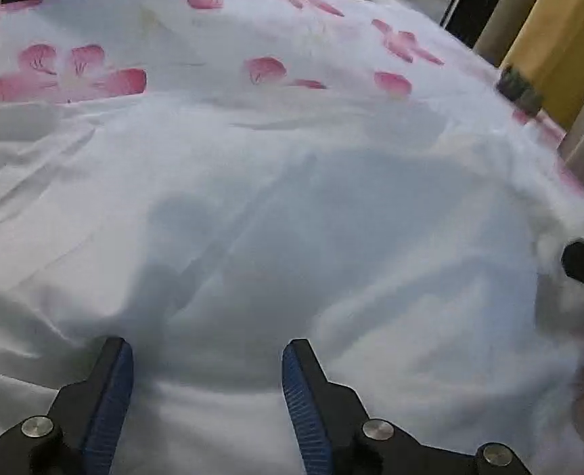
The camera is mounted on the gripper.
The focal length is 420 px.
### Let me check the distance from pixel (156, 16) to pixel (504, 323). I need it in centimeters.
Approx. 31.1 centimeters.

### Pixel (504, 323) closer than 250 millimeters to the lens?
Yes.

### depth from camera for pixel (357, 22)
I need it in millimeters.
Approx. 416 millimeters.

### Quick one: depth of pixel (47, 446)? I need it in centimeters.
Approx. 6.3 centimeters.

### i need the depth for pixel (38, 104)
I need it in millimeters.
Approx. 176 millimeters.

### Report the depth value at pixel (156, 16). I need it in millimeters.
Approx. 283 millimeters.

